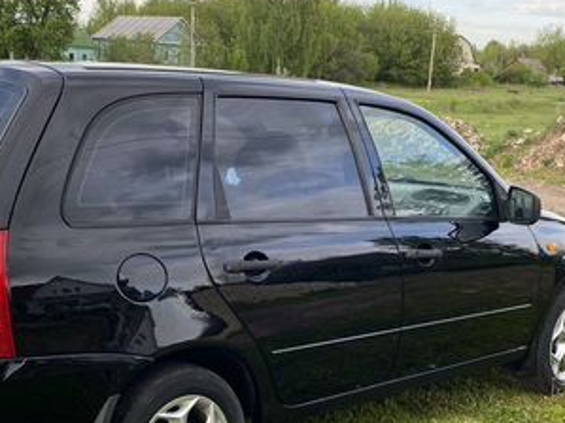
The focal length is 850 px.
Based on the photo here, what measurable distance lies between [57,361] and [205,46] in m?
72.7

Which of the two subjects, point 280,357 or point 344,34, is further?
point 344,34

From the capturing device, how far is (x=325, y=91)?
4100mm

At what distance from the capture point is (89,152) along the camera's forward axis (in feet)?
10.1

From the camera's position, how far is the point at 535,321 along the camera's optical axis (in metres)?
4.95

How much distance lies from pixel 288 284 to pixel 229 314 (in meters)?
0.33

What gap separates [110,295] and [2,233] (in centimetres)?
42

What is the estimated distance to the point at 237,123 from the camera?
3.61 meters

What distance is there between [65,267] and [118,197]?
374 mm

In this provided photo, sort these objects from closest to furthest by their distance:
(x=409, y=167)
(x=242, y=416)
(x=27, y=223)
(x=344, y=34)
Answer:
(x=27, y=223) < (x=242, y=416) < (x=409, y=167) < (x=344, y=34)

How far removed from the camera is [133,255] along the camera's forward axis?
119 inches

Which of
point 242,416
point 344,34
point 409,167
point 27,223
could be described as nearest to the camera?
point 27,223

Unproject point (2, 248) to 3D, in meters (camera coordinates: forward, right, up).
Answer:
(2.77, -0.92, -0.12)

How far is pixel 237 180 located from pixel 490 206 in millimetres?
1764

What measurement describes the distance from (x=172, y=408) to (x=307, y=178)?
121 centimetres

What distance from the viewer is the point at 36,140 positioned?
296 cm

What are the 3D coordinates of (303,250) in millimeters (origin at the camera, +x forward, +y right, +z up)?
(3593, 87, -165)

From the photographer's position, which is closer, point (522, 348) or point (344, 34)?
point (522, 348)

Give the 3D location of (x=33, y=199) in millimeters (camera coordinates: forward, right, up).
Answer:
(2878, -845, 41)

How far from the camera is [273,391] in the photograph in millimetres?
3528

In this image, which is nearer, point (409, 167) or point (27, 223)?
point (27, 223)

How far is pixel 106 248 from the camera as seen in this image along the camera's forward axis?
2.98 metres

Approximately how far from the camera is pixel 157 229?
10.3ft
